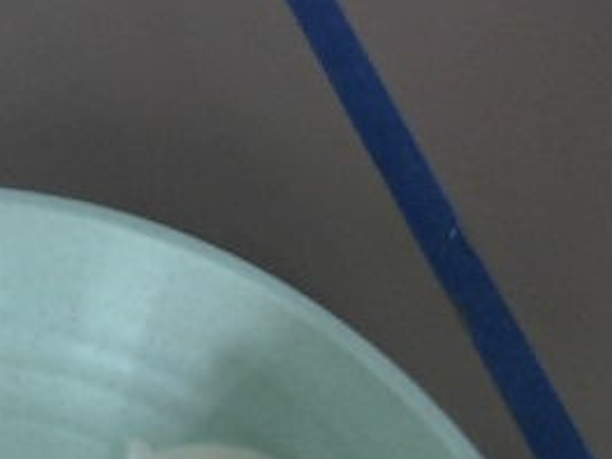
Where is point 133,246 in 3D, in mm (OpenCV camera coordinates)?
(-27, 3, 165)

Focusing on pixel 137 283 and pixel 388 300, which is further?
pixel 388 300

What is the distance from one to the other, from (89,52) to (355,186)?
57 mm

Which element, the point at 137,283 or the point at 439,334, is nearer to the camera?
the point at 137,283

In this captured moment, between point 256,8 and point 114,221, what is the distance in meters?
0.073

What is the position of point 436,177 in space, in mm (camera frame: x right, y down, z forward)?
(25, -10, 214)

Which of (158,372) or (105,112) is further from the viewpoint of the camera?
(105,112)

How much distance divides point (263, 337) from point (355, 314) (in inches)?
1.34

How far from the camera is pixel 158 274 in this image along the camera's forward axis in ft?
0.548

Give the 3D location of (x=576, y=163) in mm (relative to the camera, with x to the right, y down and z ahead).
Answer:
(52, -12, 222)

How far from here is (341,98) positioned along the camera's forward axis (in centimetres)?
21.6

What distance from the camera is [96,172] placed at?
0.648 feet

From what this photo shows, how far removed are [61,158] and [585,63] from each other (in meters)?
0.109

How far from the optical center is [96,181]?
197mm

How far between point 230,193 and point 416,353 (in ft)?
0.148

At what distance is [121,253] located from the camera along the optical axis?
0.166 meters

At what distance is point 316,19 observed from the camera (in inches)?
8.73

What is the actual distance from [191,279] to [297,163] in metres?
0.048

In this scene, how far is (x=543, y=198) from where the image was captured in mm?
217

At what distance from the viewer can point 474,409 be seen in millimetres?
196

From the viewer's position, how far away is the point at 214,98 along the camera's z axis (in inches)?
8.24
